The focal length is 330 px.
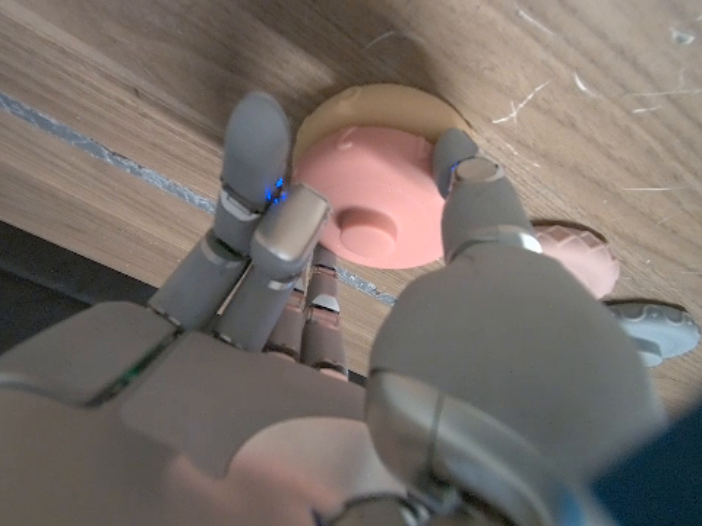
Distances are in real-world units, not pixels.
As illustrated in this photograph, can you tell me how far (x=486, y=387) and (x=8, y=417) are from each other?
0.071 metres

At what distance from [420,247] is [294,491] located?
11.3 cm

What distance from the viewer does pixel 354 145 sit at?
0.127 m

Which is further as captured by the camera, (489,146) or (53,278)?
(53,278)

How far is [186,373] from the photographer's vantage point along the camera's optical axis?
61mm

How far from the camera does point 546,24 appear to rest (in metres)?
0.114

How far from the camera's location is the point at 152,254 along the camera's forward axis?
32.8 cm

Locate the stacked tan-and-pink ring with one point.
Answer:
(382, 193)

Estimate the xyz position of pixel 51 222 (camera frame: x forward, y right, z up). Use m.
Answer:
(0.320, -0.327, 0.041)

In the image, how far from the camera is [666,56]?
11.7cm

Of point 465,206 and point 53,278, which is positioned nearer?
point 465,206

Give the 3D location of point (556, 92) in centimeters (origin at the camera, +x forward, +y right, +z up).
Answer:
(13.1, 7.3, 5.7)

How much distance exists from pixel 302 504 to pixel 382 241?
0.341 feet

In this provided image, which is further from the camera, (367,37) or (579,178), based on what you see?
(579,178)

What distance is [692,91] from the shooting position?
12.4 cm

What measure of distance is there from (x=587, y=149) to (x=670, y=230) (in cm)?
6.6

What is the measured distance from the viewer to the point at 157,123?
17.7 centimetres

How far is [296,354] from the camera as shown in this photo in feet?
0.385
